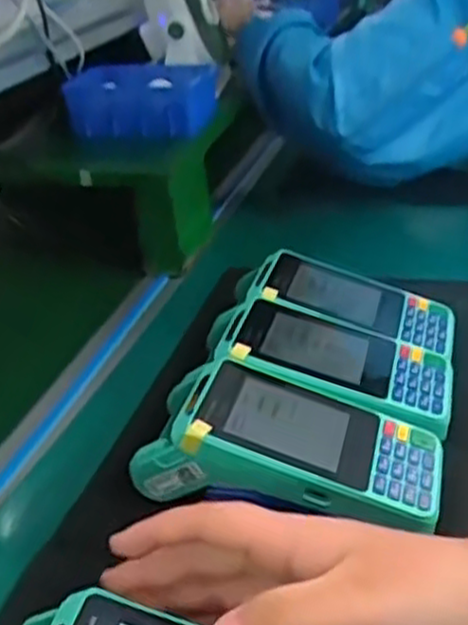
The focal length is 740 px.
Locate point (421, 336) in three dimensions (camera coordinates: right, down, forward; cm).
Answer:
(13.6, 1.7, 53.7)

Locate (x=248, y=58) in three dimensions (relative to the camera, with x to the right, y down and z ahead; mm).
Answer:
(18, -307, 901)

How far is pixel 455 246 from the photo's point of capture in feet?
2.814

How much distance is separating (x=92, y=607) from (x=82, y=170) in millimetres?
463

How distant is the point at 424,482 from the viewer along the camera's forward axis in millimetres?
411

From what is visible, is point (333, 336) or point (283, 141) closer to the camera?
point (333, 336)

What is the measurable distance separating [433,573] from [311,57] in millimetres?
584

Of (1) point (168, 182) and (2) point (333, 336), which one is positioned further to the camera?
(1) point (168, 182)

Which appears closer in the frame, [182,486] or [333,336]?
[182,486]

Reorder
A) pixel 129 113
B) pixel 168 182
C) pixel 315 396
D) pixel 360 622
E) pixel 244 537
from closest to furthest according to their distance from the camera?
pixel 360 622 < pixel 244 537 < pixel 315 396 < pixel 168 182 < pixel 129 113

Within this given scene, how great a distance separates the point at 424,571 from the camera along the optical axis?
0.915ft

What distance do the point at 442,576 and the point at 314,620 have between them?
0.054 meters

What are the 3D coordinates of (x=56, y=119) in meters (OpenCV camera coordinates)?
(-0.182, -0.197, 0.768)

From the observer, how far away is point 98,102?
751mm

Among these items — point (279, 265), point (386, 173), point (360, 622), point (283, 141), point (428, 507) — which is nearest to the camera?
point (360, 622)

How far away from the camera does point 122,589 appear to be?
334mm

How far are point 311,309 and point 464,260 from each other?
1.289ft

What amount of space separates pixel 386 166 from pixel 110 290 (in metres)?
0.324

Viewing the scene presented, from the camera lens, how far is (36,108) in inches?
30.08

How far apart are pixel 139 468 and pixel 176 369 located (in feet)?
0.487

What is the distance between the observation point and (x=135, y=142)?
0.728m

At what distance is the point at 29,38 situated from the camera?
692mm

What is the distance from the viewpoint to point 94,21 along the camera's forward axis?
914 mm
